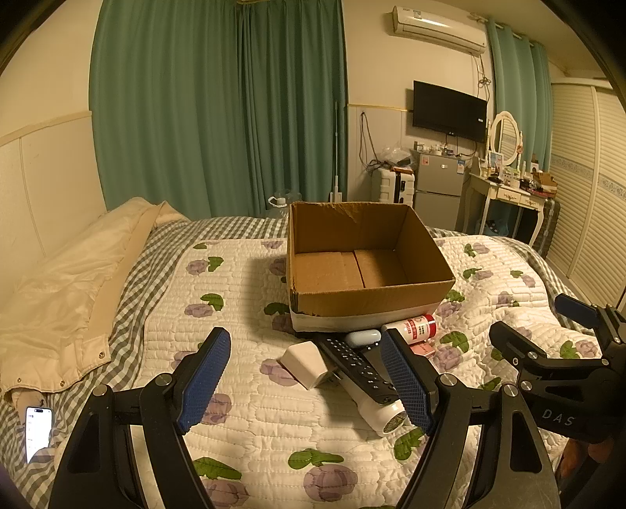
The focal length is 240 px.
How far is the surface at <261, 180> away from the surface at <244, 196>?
23.9 cm
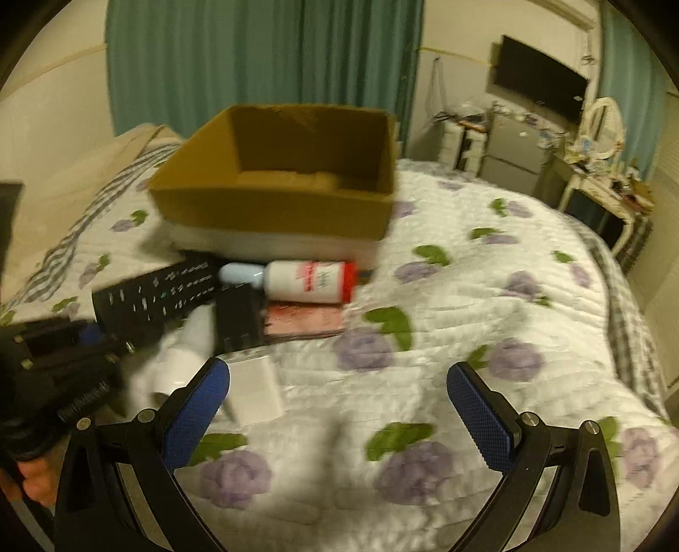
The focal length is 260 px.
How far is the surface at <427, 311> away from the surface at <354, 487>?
14.1 cm
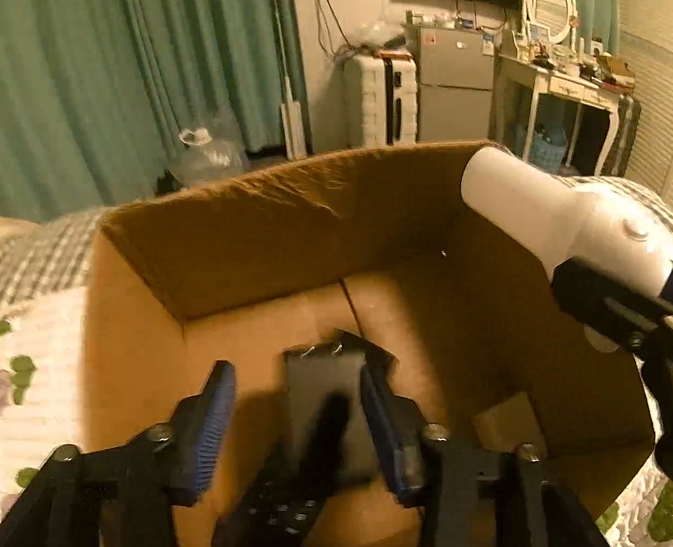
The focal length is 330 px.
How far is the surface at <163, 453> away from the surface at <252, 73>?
197.2 cm
